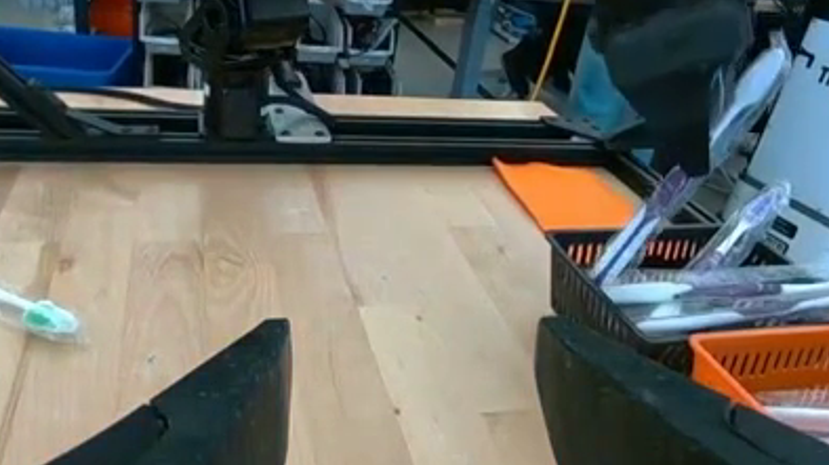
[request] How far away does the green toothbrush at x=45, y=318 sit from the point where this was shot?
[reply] about 37 cm
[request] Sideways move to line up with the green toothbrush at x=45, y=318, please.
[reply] left by 18 cm
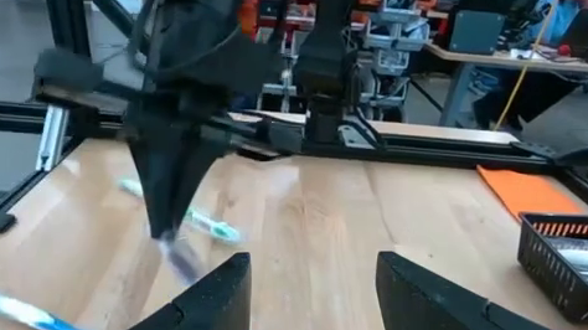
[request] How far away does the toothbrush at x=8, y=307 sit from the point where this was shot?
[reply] about 31 cm
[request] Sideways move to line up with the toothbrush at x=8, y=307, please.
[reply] left by 22 cm
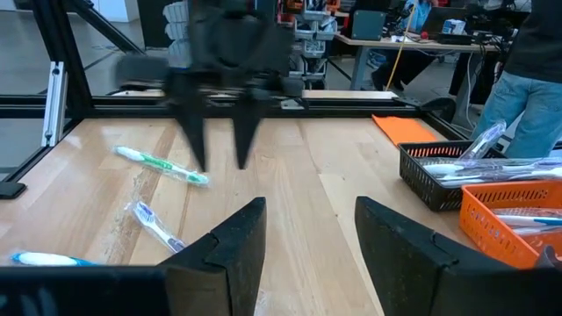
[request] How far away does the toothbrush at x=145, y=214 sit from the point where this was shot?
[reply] about 34 cm
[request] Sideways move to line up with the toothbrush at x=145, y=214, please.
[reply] left by 18 cm
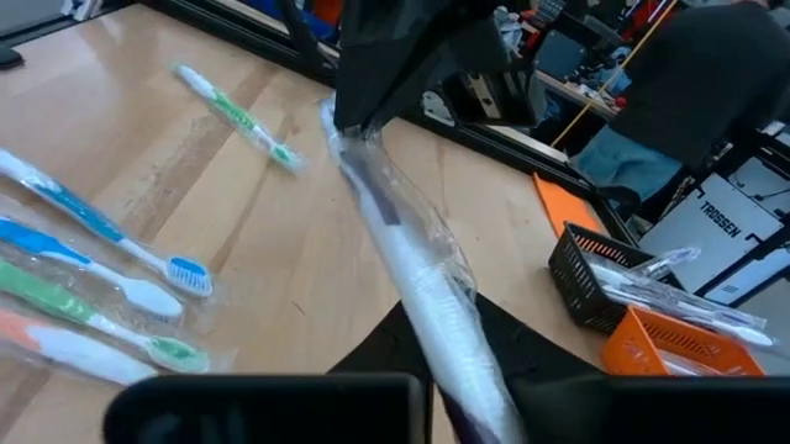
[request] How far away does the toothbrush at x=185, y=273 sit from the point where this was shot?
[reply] about 24 cm
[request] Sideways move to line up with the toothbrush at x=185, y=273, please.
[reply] left by 14 cm
